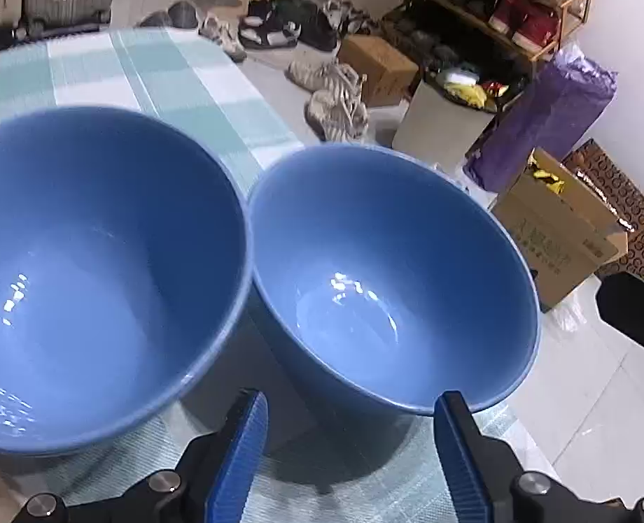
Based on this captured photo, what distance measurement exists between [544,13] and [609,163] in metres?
0.67

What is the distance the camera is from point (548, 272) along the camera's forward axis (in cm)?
123.4

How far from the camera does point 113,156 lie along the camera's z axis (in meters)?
0.25

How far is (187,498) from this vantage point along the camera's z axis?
7.0cm

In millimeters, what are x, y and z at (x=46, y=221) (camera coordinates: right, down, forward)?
(-185, -30, 245)

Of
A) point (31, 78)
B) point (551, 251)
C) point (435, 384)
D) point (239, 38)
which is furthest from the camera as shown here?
point (239, 38)

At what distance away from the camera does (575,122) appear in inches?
54.34

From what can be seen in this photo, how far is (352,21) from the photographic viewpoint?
1999mm

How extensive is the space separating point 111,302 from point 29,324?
0.06 metres

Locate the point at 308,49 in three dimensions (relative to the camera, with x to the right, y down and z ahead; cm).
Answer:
(-7.6, -100.8, 185.8)

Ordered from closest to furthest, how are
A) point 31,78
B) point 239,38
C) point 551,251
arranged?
1. point 31,78
2. point 551,251
3. point 239,38

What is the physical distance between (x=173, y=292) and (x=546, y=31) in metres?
1.68

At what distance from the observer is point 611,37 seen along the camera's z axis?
51.32 inches

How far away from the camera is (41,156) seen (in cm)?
22.6

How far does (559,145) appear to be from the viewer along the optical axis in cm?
148.8

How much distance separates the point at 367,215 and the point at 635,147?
1712 millimetres

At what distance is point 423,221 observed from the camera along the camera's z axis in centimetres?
33.6

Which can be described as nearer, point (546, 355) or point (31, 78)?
point (31, 78)

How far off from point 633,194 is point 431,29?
1173 mm

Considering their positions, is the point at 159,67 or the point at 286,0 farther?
the point at 286,0

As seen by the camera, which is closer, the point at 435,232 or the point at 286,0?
the point at 435,232

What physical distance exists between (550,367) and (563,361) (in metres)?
0.08

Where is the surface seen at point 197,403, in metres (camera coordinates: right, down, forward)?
(-0.082, 0.091, 0.260)
